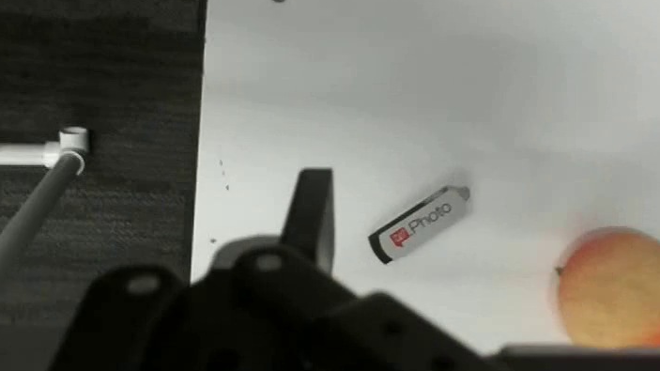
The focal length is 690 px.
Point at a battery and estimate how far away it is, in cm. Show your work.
Position in the image: (443, 208)
Opposite edges: (374, 253), (469, 191)
Size in pixels = √((469 - 374)² + (253 - 191)²) = 113 px
Actual size ≈ 6.1 cm
Distance from the camera = focal length · actual size / size in pixels = 690 · 6.1 / 113 = 37.2 cm
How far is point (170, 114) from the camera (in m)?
1.103
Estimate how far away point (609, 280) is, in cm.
35.1
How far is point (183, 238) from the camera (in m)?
1.158
